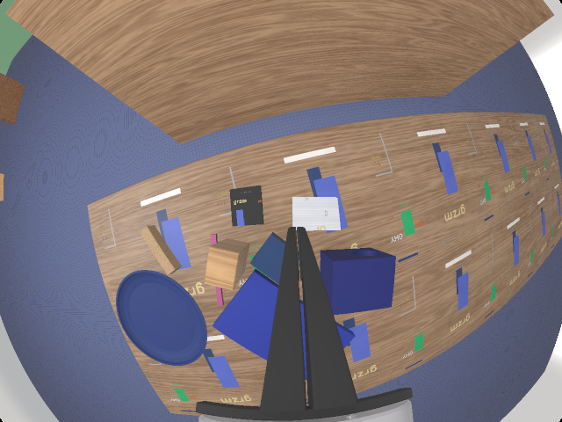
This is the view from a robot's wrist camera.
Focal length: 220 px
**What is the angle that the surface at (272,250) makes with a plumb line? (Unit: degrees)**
90

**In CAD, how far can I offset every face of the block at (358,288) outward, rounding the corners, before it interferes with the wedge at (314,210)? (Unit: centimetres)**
3.1

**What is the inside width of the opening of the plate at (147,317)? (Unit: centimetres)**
18.6

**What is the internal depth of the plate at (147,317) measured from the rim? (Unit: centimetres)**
1.2

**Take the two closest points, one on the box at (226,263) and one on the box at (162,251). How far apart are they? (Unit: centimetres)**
7.1

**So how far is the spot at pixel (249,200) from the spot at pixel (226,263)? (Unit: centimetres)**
11.1

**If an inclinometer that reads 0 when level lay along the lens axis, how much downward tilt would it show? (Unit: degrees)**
89

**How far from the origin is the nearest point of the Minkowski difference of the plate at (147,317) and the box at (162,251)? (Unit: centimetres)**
0.6

